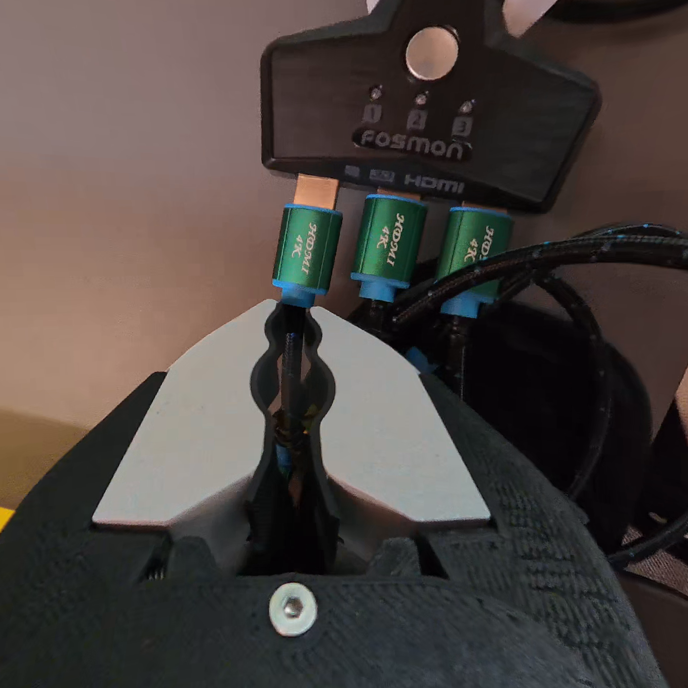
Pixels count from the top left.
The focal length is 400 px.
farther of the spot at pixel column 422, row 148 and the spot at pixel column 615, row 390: the spot at pixel column 615, row 390
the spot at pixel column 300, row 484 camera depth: 0.139 m
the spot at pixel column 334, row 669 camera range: 0.045 m
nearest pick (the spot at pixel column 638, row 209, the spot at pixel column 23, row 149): the spot at pixel column 23, row 149
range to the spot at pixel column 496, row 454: 0.079 m
